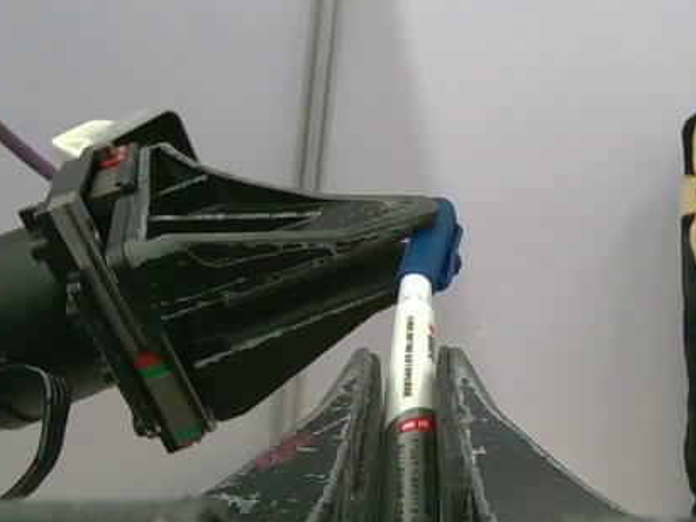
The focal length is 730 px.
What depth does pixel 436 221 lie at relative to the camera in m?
0.205

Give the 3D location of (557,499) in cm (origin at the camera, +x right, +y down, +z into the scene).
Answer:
(2.2, 2.5, 7.4)

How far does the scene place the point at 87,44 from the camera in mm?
704

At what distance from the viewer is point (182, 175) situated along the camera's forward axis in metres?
0.252

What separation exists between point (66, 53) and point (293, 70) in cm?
30.5

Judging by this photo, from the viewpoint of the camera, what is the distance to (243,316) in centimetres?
20.8

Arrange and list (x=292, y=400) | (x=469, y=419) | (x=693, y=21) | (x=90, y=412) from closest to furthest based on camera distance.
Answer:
(x=469, y=419), (x=693, y=21), (x=90, y=412), (x=292, y=400)

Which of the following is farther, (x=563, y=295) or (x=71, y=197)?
(x=563, y=295)

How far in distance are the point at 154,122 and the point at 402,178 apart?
24.28 inches

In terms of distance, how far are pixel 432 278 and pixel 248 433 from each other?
0.848 m

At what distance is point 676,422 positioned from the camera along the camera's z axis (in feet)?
2.393

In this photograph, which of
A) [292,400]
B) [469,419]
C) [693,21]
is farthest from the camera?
[292,400]

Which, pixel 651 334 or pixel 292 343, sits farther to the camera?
pixel 651 334

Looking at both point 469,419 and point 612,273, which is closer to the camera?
point 469,419

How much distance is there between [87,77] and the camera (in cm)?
71.0

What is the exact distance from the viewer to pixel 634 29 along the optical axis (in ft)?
2.390

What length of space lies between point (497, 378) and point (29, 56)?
1.894 feet

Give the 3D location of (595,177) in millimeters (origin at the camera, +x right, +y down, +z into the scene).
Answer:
(267, -90, 764)

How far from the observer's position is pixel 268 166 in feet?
3.017

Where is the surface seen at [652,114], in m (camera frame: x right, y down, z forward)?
(0.314, -0.151, 0.724)

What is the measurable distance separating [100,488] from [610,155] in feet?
2.130

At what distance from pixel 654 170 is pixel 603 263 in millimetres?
111

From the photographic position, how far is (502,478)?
0.081m
